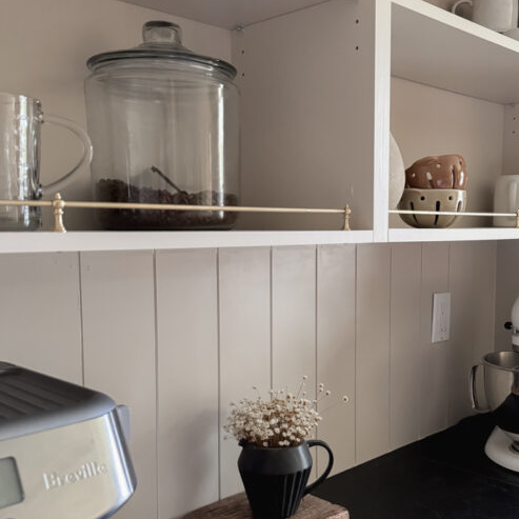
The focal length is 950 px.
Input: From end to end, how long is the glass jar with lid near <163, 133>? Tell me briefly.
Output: 0.27 m or so.
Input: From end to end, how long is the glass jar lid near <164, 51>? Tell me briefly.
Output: 0.19 m or so.
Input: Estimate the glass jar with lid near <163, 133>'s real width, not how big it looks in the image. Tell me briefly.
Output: Something like 0.19 m.
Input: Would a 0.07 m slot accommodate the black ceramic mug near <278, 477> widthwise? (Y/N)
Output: N
